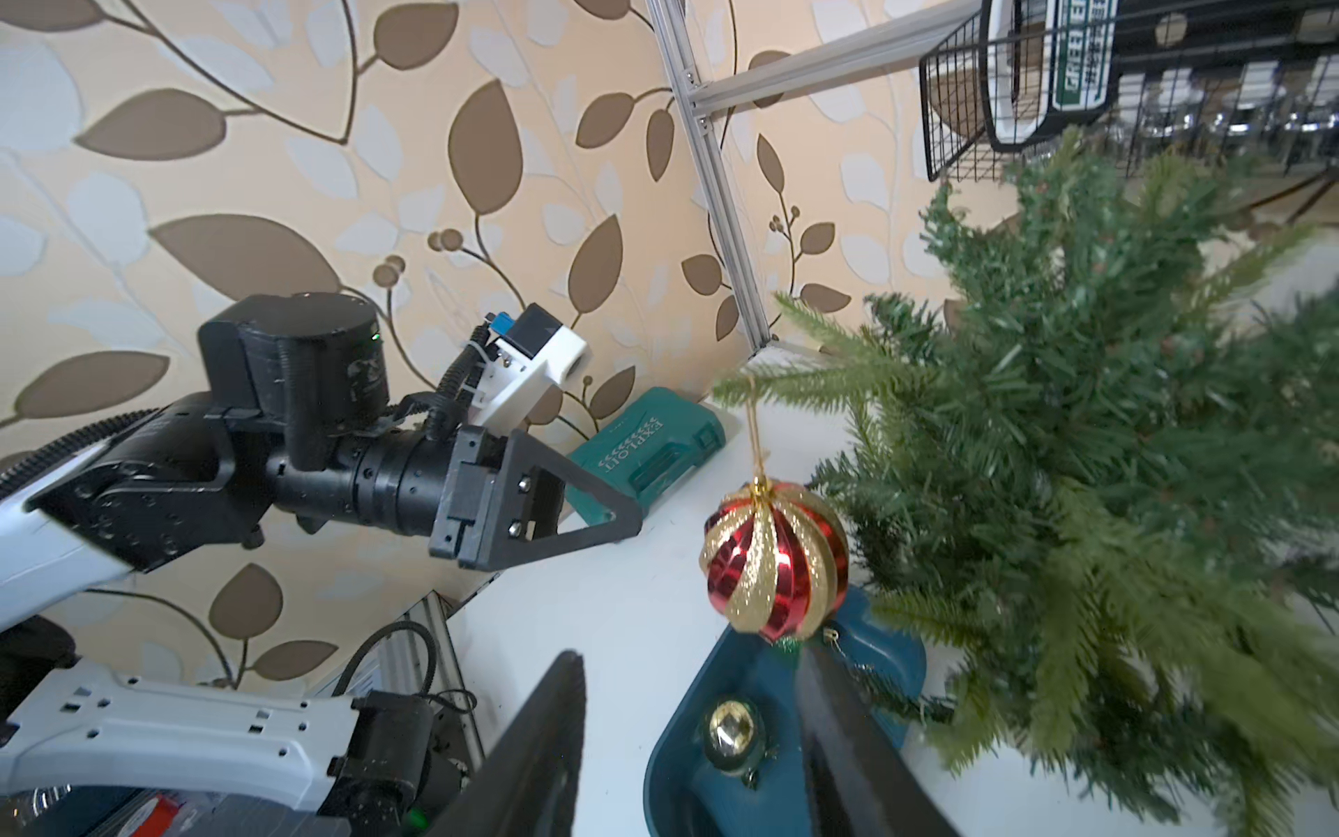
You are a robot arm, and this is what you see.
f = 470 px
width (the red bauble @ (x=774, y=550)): 73 millimetres
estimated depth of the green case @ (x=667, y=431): 757 millimetres
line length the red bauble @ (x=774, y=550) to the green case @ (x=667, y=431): 535 millimetres
